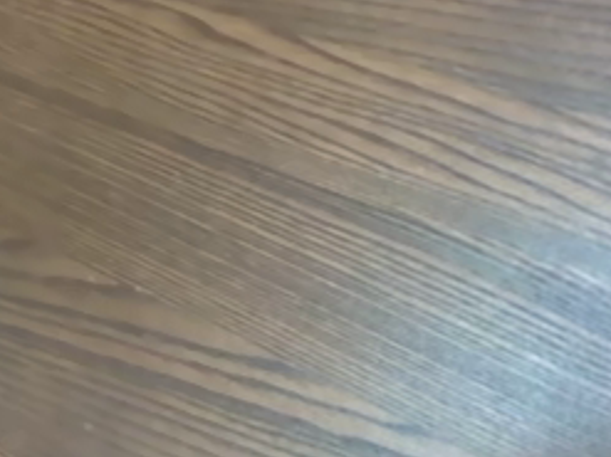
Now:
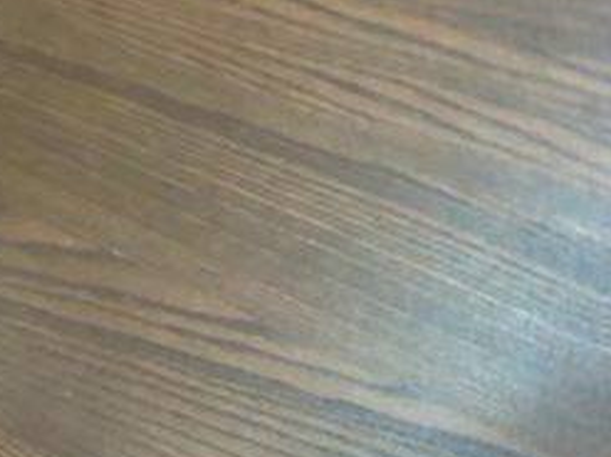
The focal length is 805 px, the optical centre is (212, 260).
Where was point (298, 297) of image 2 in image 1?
[316, 337]
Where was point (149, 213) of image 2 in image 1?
[173, 252]
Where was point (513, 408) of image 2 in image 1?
[523, 449]
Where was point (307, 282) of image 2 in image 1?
[326, 323]
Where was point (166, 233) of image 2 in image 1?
[189, 272]
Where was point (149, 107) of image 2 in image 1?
[176, 150]
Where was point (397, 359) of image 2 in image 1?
[411, 399]
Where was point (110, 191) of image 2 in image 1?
[135, 230]
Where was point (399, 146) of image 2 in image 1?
[417, 195]
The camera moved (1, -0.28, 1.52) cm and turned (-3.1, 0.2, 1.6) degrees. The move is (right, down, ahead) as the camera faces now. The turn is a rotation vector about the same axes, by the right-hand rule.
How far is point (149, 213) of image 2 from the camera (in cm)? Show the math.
In image 1: (173, 252)
Lens distortion: small
With the camera's turn undone = (173, 252) rotated by (3.1, -0.2, -1.6) degrees = (169, 210)
Disparity in x = 169 − 149 = 20 px
Pixels from centre = 169 − 212 = -43 px
Depth = (focal length × move right − pixels from centre × move ahead) ÷ disparity = (805 × 1 − (-43) × 1.52) ÷ 20 = (805 − (-65.36)) ÷ 20 = 870.36 ÷ 20 = 43.5 cm
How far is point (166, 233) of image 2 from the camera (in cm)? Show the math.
In image 1: (189, 272)
Lens distortion: small
With the camera's turn undone = (189, 272) rotated by (3.1, -0.2, -1.6) degrees = (186, 229)
Disparity in x = 186 − 166 = 20 px
Pixels from centre = 186 − 212 = -26 px
Depth = (focal length × move right − pixels from centre × move ahead) ÷ disparity = (805 × 1 − (-26) × 1.52) ÷ 20 = (805 − (-39.52)) ÷ 20 = 844.52 ÷ 20 = 42.2 cm
